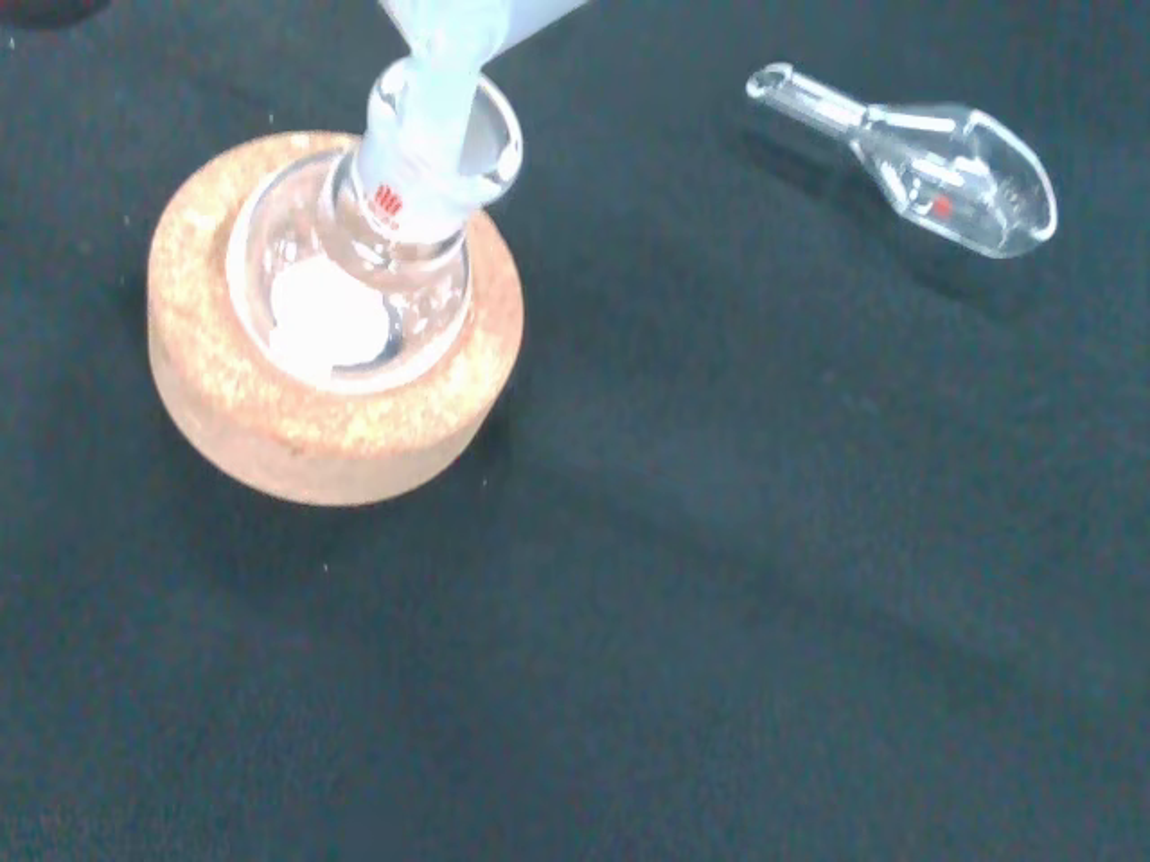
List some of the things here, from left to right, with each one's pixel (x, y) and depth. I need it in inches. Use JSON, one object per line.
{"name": "cork ring stand", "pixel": [277, 435], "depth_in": 8.7}
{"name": "clear glass flask", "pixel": [349, 272], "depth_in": 8.6}
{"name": "clear glass scoop", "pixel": [956, 173], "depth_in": 13.6}

